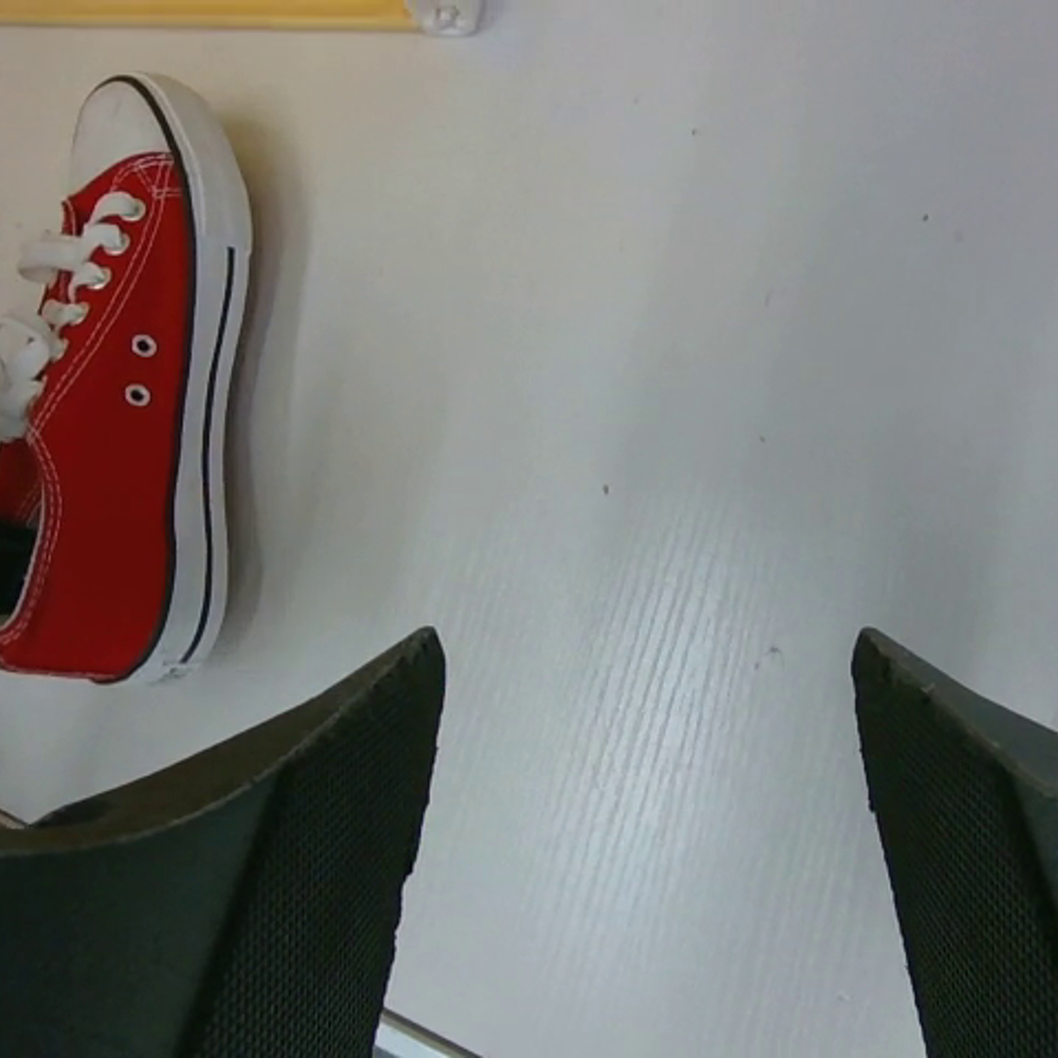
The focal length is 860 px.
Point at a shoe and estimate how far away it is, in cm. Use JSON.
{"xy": [98, 391], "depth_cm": 30.3}
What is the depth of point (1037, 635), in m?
0.26
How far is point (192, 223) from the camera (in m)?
0.33
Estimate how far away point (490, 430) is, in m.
0.33
